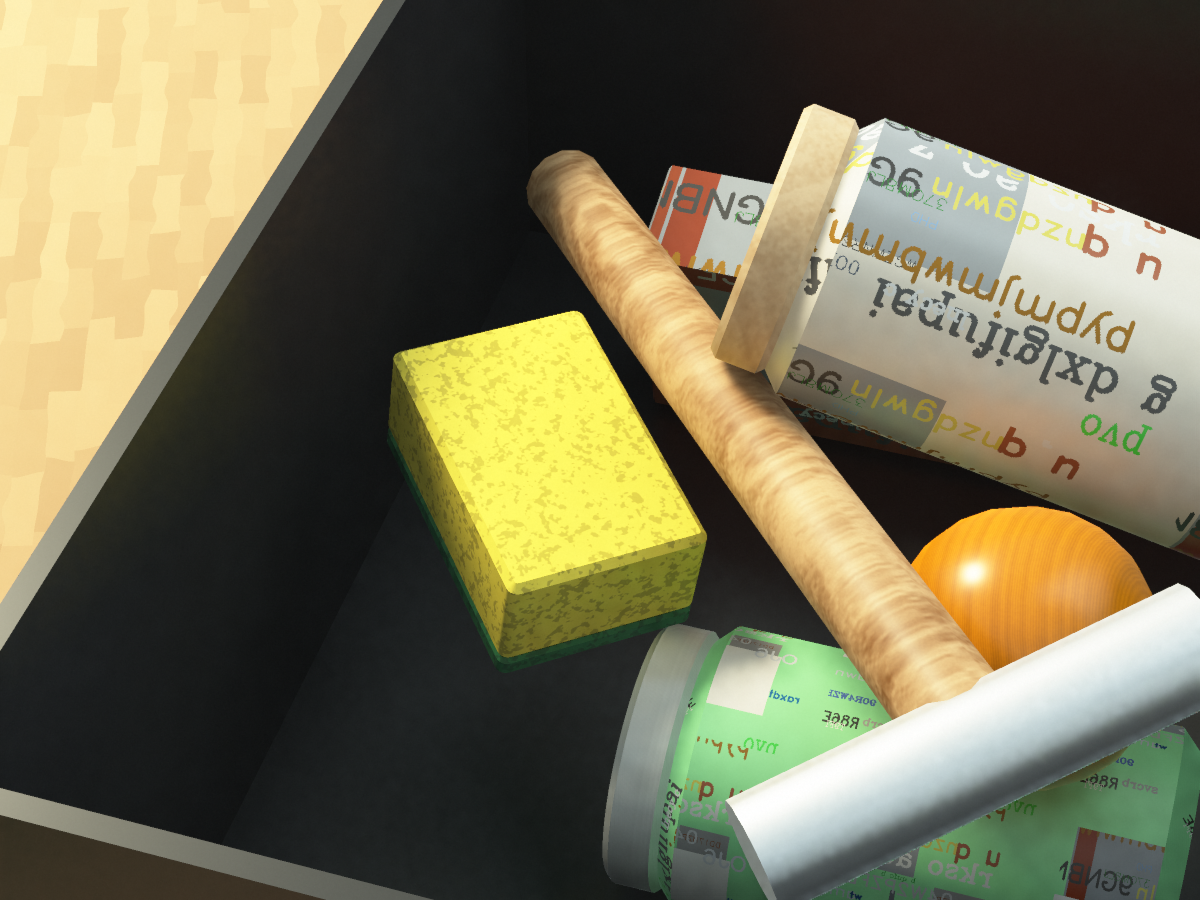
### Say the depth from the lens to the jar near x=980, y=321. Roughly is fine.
The jar near x=980, y=321 lies at roughly 60 cm from the camera.

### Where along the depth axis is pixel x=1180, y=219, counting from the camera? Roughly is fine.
The distance from the camera to pixel x=1180, y=219 comes out to 80 cm.

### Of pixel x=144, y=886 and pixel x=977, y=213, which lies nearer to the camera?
In the comparison between pixel x=144, y=886 and pixel x=977, y=213, the closer to the camera is pixel x=144, y=886.

